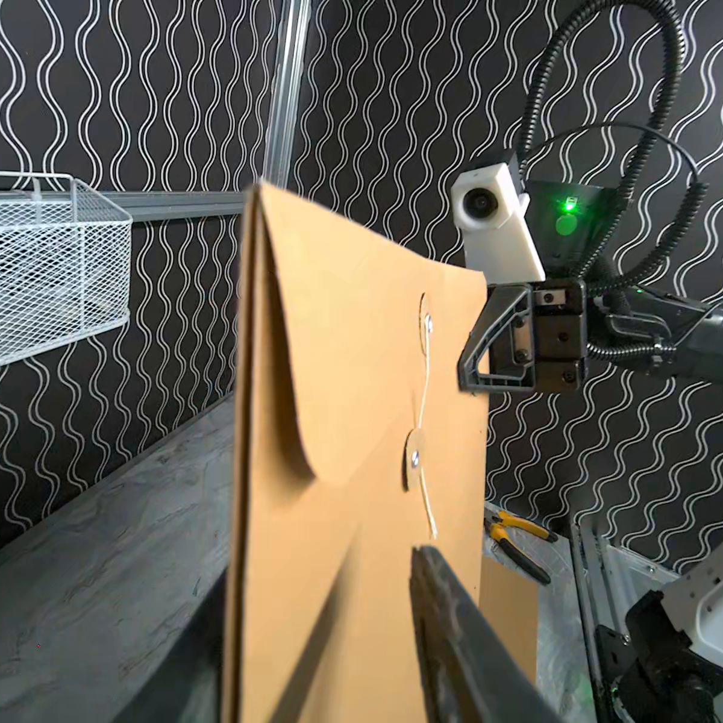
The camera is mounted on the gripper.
claw alignment to the round button seen at column 563, row 219: 13.7cm right and 3.9cm up
the round button seen at column 563, row 219 range from camera: 24.9cm
